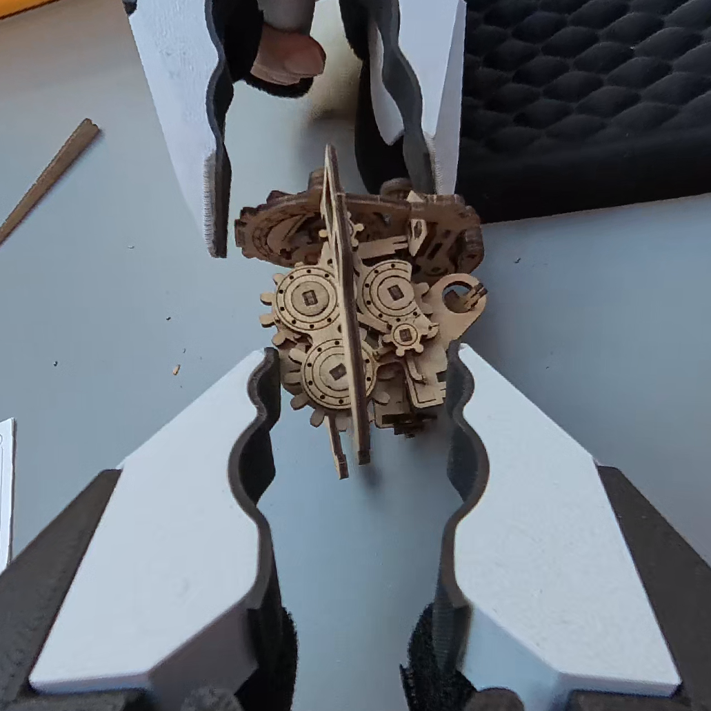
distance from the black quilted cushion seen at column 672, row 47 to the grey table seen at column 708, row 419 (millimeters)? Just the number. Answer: 132
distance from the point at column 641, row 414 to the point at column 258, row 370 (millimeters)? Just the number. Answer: 122
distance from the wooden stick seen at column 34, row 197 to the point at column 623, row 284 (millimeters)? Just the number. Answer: 302
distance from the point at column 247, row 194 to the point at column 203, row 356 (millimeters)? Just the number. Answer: 83
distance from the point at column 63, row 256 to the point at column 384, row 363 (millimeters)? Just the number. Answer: 220
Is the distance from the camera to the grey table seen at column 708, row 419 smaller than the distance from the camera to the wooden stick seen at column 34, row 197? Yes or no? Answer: yes
